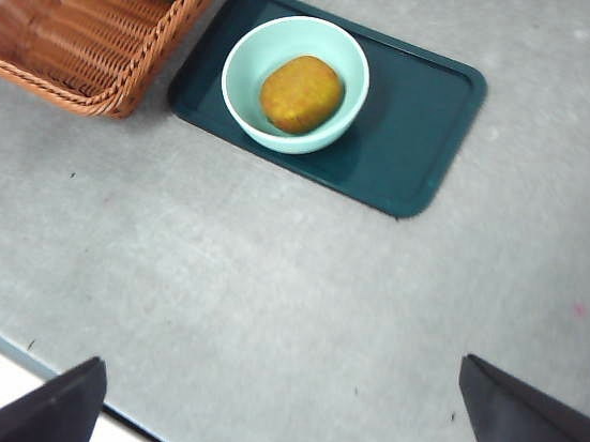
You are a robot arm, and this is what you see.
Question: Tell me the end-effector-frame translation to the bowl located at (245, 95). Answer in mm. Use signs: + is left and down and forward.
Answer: 33, -49, 341

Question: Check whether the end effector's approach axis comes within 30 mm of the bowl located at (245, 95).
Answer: nope

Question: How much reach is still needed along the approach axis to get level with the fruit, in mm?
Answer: 322

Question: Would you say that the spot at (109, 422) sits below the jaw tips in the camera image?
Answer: yep

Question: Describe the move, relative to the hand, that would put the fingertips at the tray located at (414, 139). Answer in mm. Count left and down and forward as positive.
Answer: -118, -12, 336

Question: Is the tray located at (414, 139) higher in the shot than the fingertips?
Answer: yep

